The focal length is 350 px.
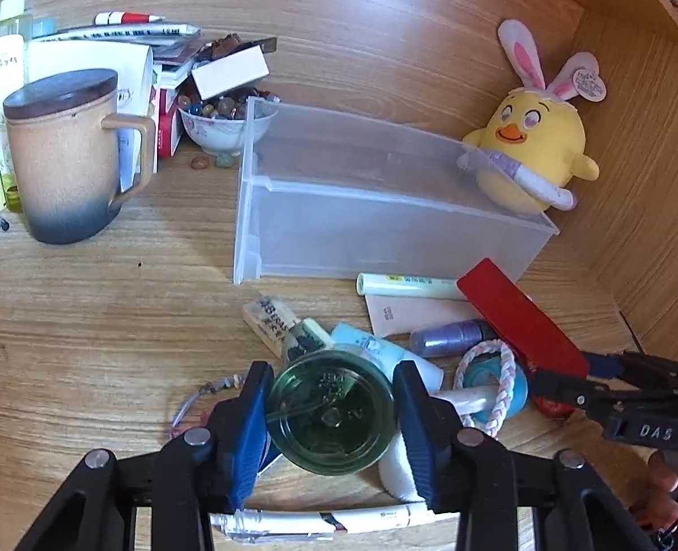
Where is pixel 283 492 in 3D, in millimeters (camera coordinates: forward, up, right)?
(138, -101, -26)

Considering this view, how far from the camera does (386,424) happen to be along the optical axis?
4.18 inches

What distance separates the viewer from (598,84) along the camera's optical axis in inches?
13.11

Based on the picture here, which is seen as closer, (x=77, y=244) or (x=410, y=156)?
(x=77, y=244)

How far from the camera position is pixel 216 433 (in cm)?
7.9

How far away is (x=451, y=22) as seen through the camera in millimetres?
353

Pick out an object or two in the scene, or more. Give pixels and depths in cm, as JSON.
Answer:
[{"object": "lidded mug", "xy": [62, 160], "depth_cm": 16.1}, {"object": "green bottle", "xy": [333, 416], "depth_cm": 10.8}, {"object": "bin", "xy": [391, 212], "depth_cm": 21.3}]

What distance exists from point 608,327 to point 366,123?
35.2cm

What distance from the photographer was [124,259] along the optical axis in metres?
0.214

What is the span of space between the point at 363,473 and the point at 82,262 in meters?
0.229

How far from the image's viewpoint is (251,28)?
1.048 ft

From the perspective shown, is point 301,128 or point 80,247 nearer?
point 80,247

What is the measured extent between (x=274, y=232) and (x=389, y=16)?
337 mm

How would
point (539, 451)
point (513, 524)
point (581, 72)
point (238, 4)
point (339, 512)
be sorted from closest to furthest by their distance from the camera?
point (513, 524) < point (339, 512) < point (539, 451) < point (238, 4) < point (581, 72)

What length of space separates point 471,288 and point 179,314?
7.62 inches

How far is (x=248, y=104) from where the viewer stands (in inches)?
10.58

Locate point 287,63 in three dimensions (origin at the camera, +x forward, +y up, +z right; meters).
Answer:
(0.361, 0.255, -0.061)

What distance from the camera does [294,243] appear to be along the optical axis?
21.8 centimetres
